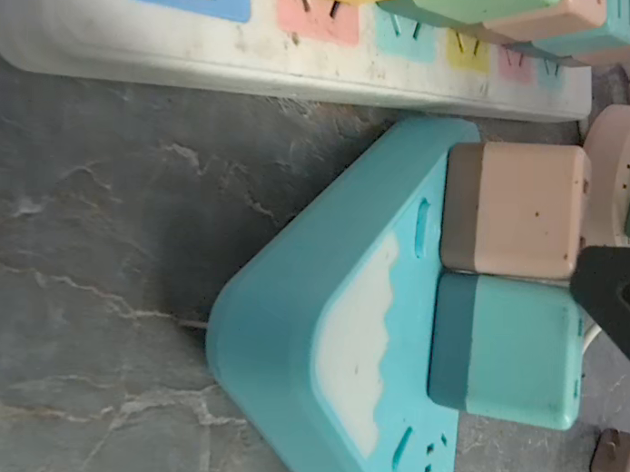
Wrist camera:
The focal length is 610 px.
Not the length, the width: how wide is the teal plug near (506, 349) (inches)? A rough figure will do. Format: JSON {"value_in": 2}
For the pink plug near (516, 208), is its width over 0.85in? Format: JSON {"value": true}
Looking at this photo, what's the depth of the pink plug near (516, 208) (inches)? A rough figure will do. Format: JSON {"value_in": 8}
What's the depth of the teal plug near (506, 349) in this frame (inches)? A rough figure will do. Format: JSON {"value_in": 7}
